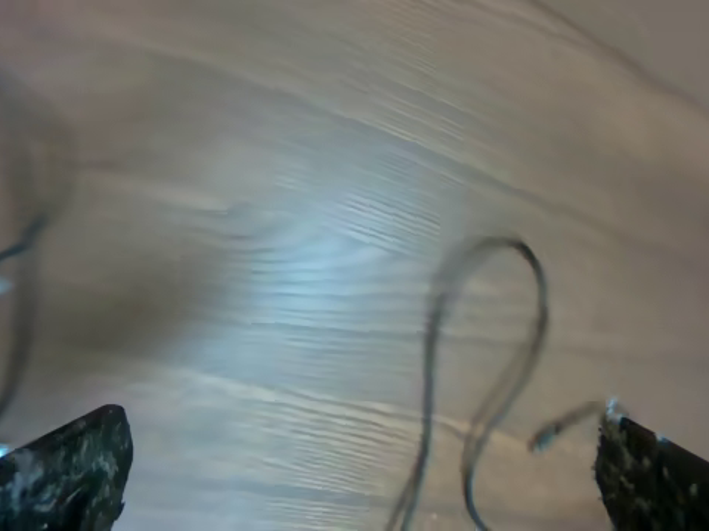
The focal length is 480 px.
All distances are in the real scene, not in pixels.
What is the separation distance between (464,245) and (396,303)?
79mm

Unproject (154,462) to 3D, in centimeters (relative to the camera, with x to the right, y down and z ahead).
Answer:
(-13.6, 13.5, 33.0)

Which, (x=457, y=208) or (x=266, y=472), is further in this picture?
(x=457, y=208)

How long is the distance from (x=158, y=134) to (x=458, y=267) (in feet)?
0.822

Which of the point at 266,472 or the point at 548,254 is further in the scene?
the point at 548,254

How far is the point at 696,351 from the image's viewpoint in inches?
19.97

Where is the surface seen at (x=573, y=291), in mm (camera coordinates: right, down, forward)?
(209, 25, 447)

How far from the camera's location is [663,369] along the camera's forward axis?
1.609ft

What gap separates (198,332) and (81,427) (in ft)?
0.867

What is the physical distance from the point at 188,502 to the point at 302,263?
18.6 centimetres

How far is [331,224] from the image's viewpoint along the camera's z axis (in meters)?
0.368

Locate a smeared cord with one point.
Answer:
[24,295]

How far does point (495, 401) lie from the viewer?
16.60 inches

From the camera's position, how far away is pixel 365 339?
0.379 metres

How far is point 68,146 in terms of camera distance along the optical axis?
0.310 m

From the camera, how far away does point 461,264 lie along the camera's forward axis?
1.332ft

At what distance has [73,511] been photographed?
83 millimetres

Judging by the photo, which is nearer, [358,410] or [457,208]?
[358,410]
